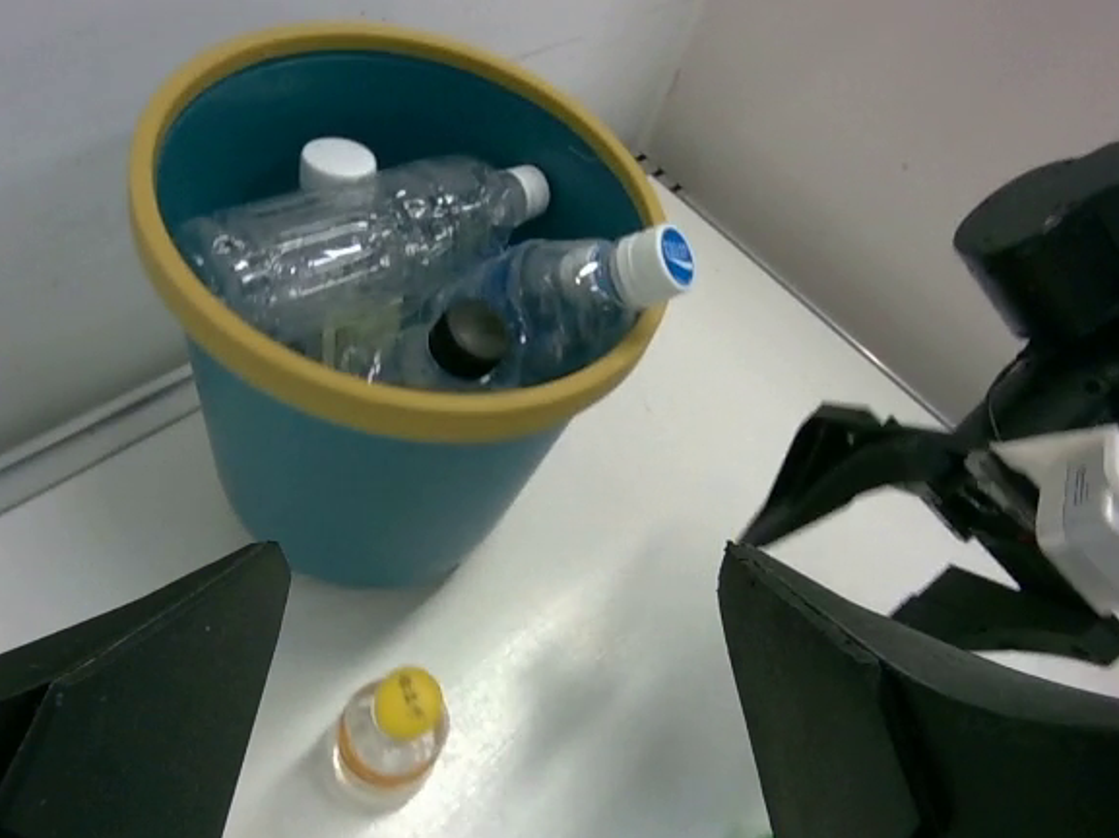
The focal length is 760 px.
1. If this image were displayed mirrored, would the part of the bin at [377, 483] show up on the left or right half?
right
2. If I flick the bin at [377, 483] sideways toward whichever left-or-right border of the image is farthest, does it go left or right?
right
